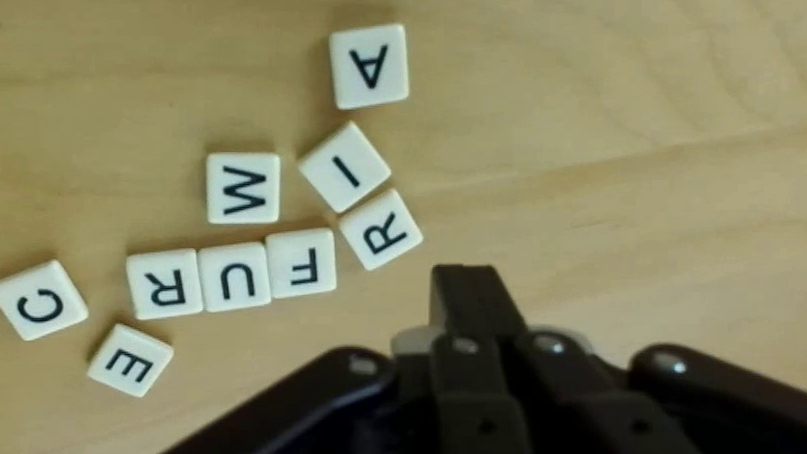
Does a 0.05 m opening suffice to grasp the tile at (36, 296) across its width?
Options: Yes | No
Yes
